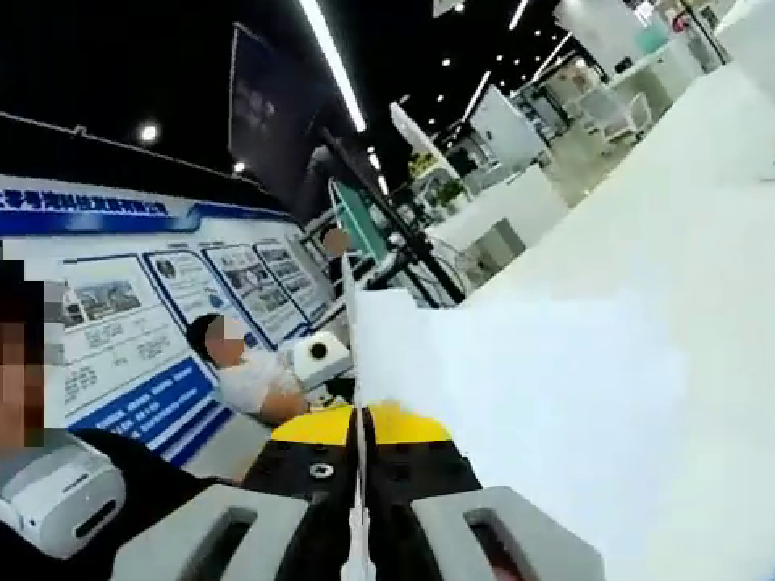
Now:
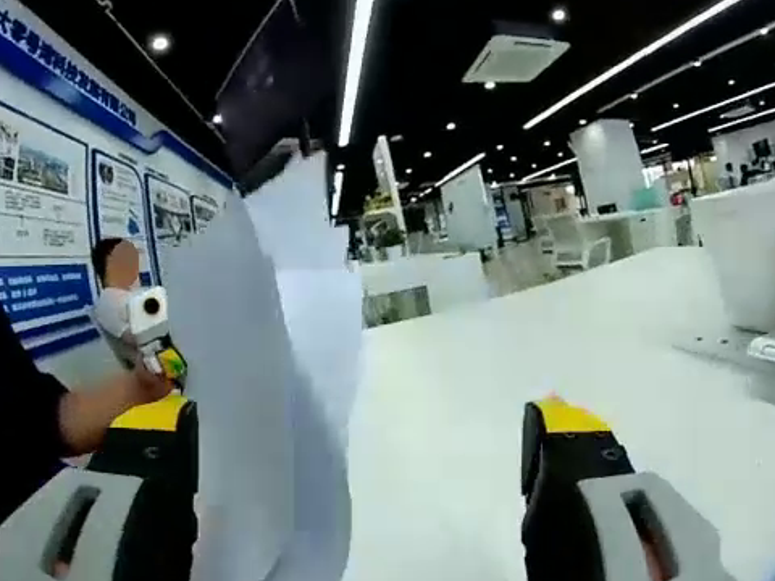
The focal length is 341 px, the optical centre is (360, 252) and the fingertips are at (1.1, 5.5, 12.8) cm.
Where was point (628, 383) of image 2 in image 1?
[741, 233]
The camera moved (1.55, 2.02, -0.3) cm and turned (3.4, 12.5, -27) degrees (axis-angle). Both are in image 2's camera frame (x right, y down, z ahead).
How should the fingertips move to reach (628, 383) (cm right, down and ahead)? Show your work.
Match in image 1: (741, 233)
Lens distortion: too large to triangulate
Estimated depth: about 20.9 cm
Right of the camera: about 23.1 cm
Down from the camera: about 11.3 cm
Offset = (right, down, depth) - fingertips = (23.1, 11.3, 20.9) - (1.1, 5.5, 12.8) = (22.0, 5.8, 8.1) cm
Between the fingers? no
